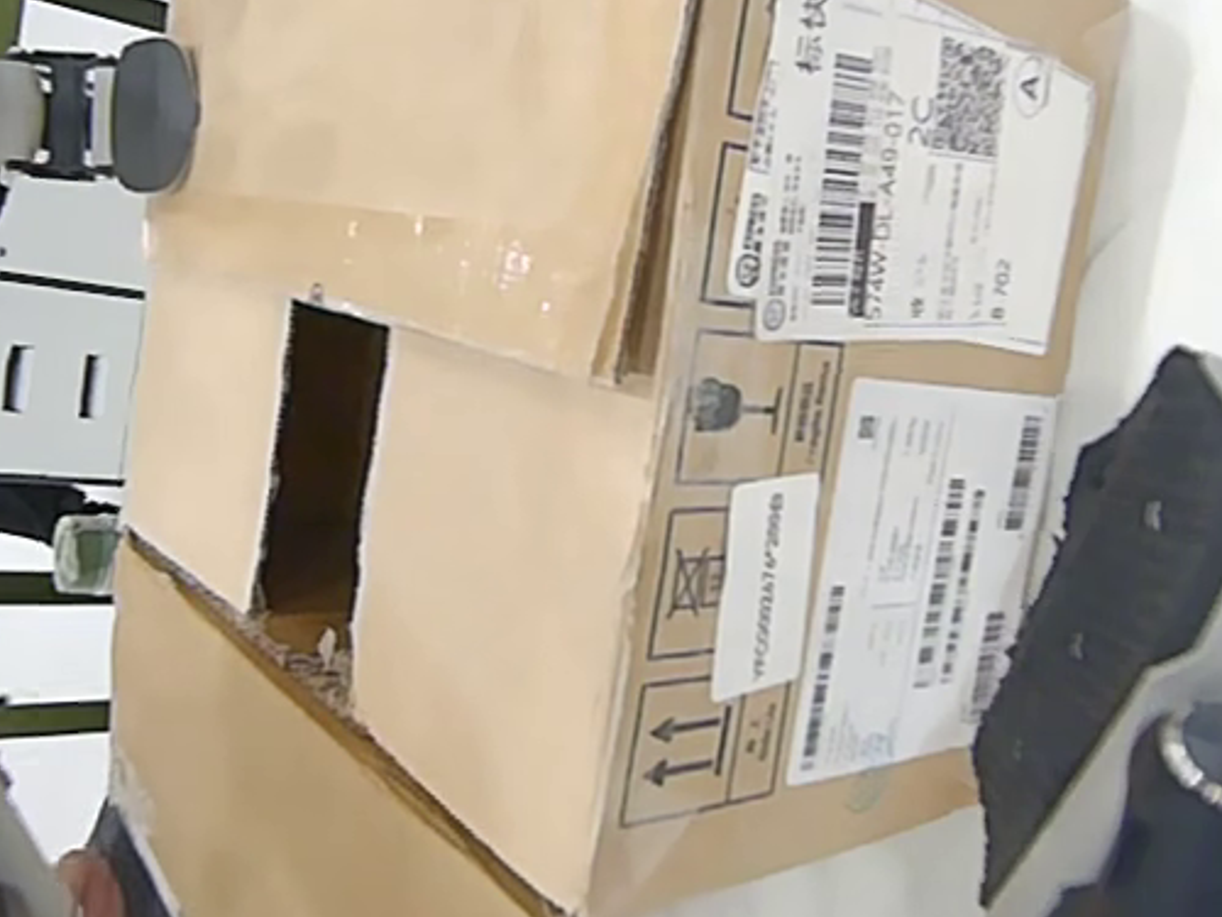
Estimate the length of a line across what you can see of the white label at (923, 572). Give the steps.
True size ≈ 9.9 cm
Opposite edges: (891, 761), (955, 390)
Apparent size = √((955 - 891)² + (761 - 390)²) = 376 px
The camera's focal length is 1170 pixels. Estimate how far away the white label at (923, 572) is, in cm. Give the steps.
Distance from the camera = focal length × true size / apparent size = 1170 × 9.9 / 376 = 30.8 cm
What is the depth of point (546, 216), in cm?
25.8
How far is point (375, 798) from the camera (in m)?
0.311
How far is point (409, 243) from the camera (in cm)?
30.1
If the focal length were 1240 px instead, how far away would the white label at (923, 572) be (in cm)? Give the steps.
Distance from the camera = focal length × true size / apparent size = 1240 × 9.9 / 376 = 32.6 cm
